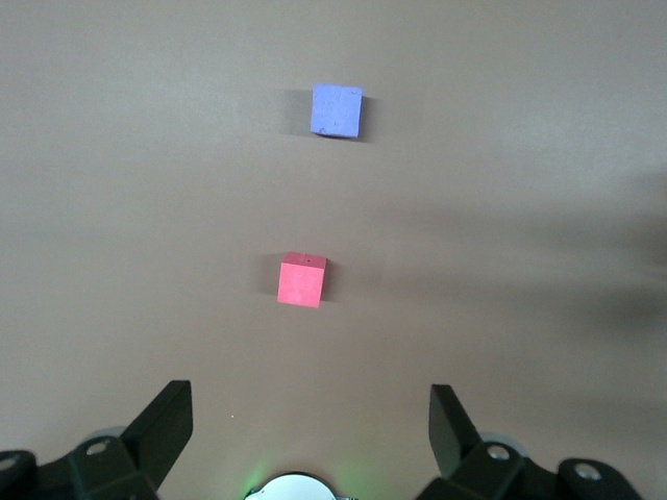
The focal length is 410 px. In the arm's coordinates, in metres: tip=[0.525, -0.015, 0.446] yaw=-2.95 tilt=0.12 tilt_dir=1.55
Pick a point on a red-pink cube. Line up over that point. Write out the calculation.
Red-pink cube: at (302, 270)
Spot straight below the gripper: (337, 234)
Gap right in the image ≈ -0.048 m
Gap up in the image ≈ -0.041 m
Image right, in the arm's axes = (cos(yaw), sin(yaw)) = (cos(-2.95), sin(-2.95)) = (-0.982, -0.190)
Image up, in the arm's axes = (-sin(yaw), cos(yaw)) = (0.190, -0.982)
Move = gap right × image right + gap up × image up = -0.048 × (-0.982, -0.190) + (-0.041) × (0.190, -0.982) = (0.039, 0.049) m
New position = tip + move = (0.525, -0.015) + (0.039, 0.049) = (0.564, 0.034) m
Length of the move = √(0.039² + 0.049²) = 0.063 m
Lined up already (within 0.02 m)? 0.063 ≥ 0.02, so no
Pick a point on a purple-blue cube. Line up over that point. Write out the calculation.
Purple-blue cube: at (337, 103)
Spot straight below the gripper: (337, 234)
Gap right in the image ≈ 0.005 m
Gap up in the image ≈ 0.177 m
Image right, in the arm's axes = (cos(yaw), sin(yaw)) = (cos(-2.95), sin(-2.95)) = (-0.982, -0.190)
Image up, in the arm's axes = (-sin(yaw), cos(yaw)) = (0.190, -0.982)
Move = gap right × image right + gap up × image up = 0.005 × (-0.982, -0.190) + 0.177 × (0.190, -0.982) = (0.029, -0.175) m
New position = tip + move = (0.525, -0.015) + (0.029, -0.175) = (0.554, -0.190) m
Length of the move = √(0.029² + (-0.175)²) = 0.177 m
Lined up already (within 0.02 m)? 0.177 ≥ 0.02, so no
